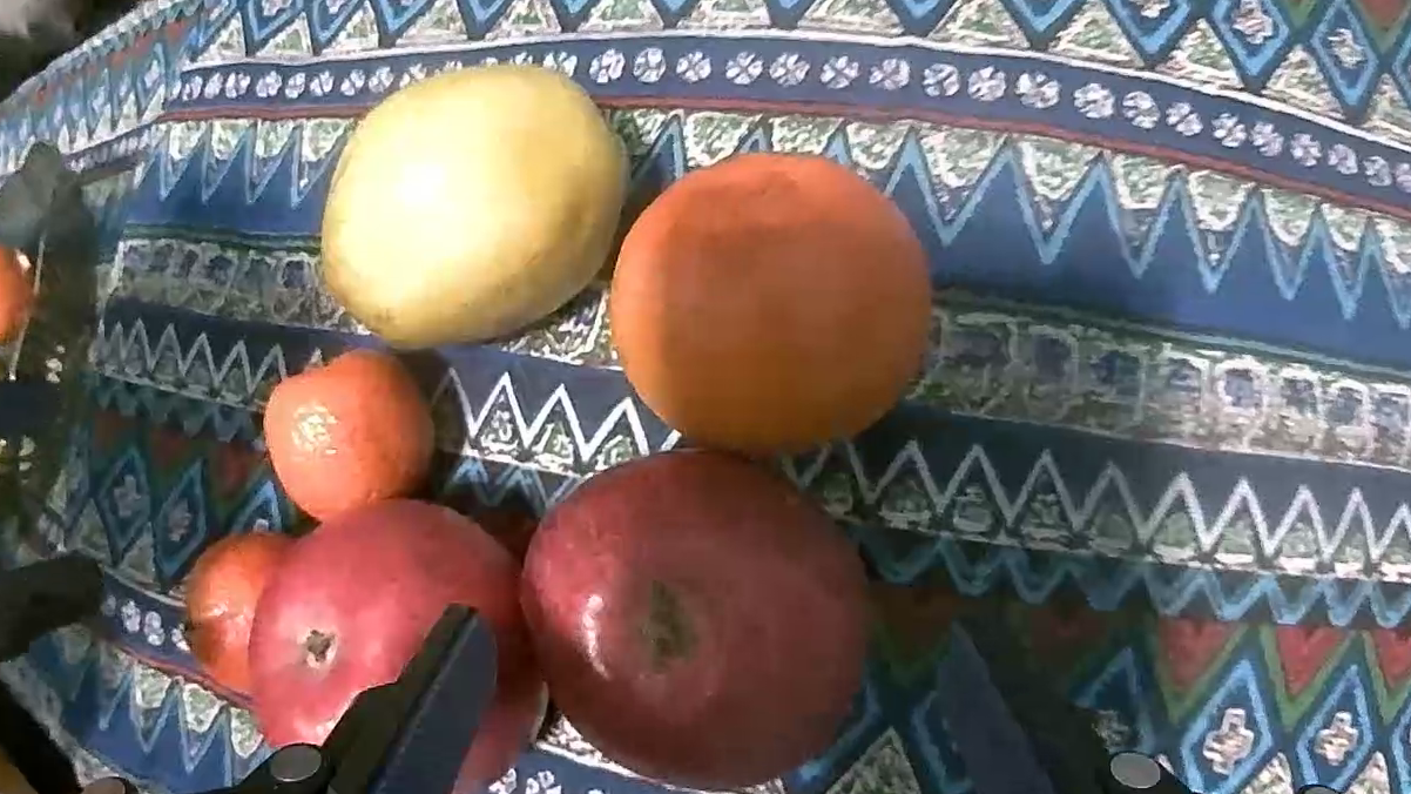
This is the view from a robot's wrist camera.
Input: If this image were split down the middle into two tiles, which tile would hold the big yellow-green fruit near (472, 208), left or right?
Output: left
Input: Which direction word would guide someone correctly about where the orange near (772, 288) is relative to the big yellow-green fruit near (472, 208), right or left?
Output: right
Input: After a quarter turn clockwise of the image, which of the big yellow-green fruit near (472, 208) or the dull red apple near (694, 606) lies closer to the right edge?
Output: the big yellow-green fruit
